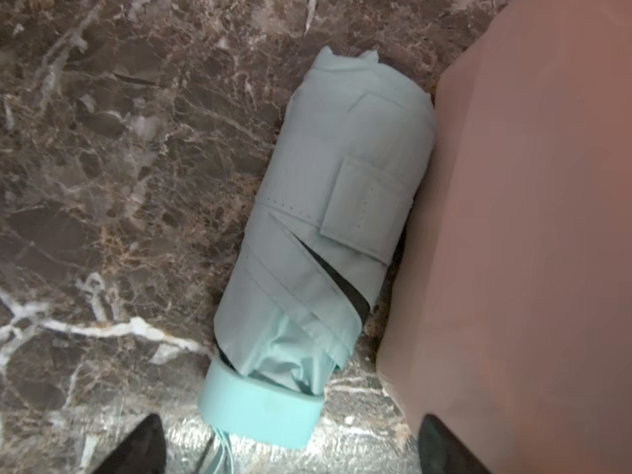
> What is the up/down distance the TCP must travel in the tool frame to align with the umbrella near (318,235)?
About 3 cm up.
> The umbrella sits on which side of the fingers, left or right?
Right for the umbrella.
> Along the approach axis only, how far from the fingertips to the umbrella?
Something like 6 cm.
